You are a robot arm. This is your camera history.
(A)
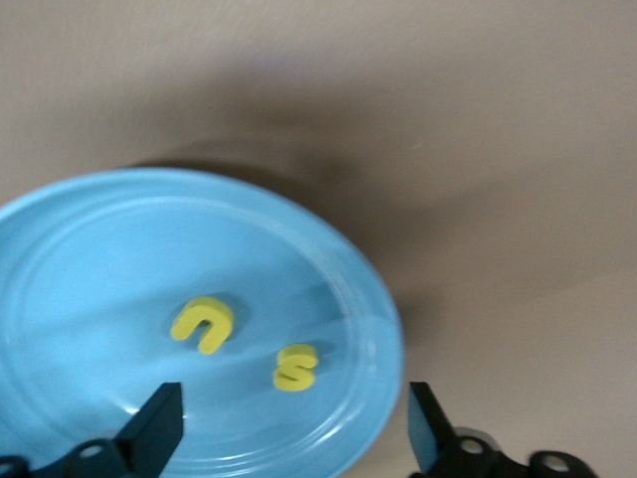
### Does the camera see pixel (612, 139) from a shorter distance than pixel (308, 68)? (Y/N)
N

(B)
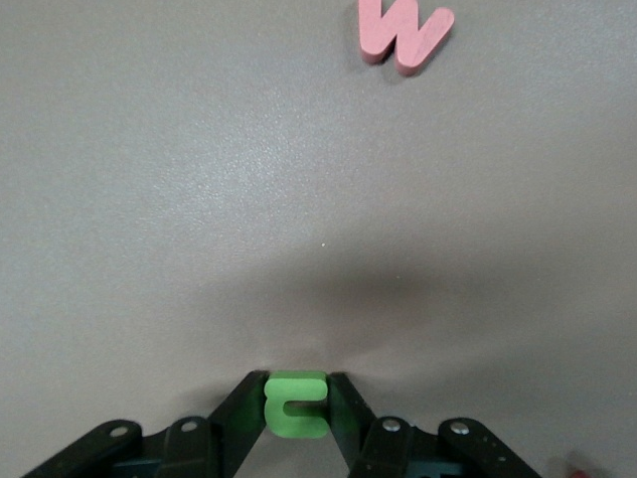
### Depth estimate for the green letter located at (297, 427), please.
14.4cm

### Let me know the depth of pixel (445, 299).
14.7cm

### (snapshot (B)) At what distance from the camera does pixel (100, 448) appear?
9.9cm

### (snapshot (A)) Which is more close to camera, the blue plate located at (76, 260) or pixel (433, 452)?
pixel (433, 452)

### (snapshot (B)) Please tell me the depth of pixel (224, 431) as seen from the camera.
11.2cm

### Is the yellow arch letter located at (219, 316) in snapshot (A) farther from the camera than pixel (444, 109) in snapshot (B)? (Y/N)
Y

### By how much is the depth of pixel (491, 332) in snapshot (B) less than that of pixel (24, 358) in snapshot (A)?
3.1cm

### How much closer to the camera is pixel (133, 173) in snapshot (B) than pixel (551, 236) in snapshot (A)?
3.9cm

